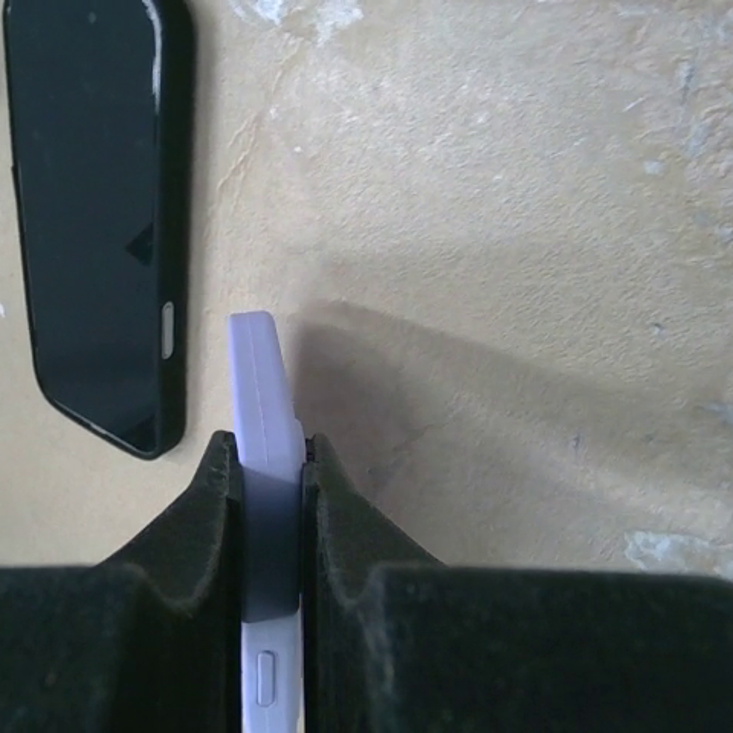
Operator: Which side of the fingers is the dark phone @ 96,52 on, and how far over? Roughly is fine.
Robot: It's 2 in left.
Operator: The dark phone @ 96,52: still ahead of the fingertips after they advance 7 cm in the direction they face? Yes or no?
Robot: Yes
